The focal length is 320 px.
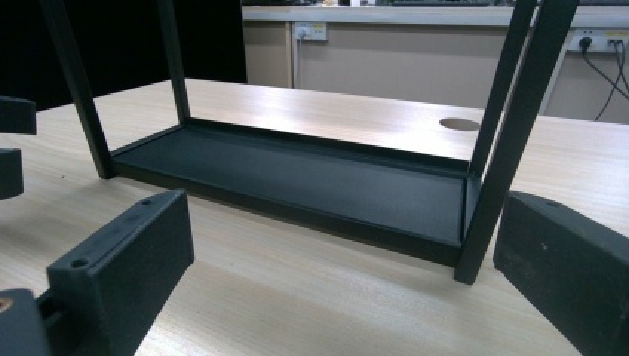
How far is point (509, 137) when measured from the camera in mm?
97

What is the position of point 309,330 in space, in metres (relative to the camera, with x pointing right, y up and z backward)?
(-0.002, -0.049, -0.105)

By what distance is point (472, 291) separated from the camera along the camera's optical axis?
0.120m

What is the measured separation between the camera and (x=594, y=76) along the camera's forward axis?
758 millimetres

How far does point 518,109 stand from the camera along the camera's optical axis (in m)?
0.093

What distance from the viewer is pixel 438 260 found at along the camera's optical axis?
13.1 centimetres

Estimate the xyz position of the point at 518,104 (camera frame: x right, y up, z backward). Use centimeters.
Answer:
(5.9, 2.1, -9.2)

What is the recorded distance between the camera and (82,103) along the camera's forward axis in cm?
17.4

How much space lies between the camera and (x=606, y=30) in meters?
0.708

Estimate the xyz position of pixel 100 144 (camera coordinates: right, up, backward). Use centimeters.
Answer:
(-12.3, 2.0, -18.5)

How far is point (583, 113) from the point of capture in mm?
799

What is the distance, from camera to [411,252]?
13.5 centimetres
